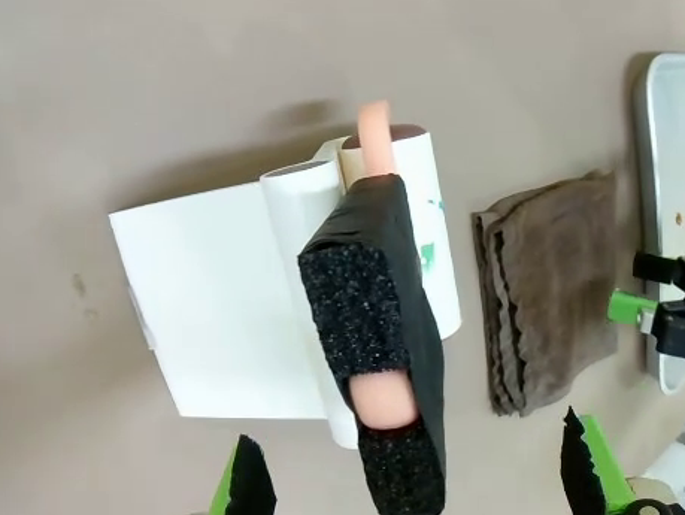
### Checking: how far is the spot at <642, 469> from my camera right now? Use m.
around 0.565 m

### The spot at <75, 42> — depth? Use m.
around 0.207 m

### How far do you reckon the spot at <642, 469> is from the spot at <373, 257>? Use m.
around 0.638 m

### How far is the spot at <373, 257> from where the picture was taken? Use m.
around 0.114 m

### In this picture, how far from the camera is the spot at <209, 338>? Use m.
around 0.227 m

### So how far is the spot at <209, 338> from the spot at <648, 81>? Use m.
around 0.430 m

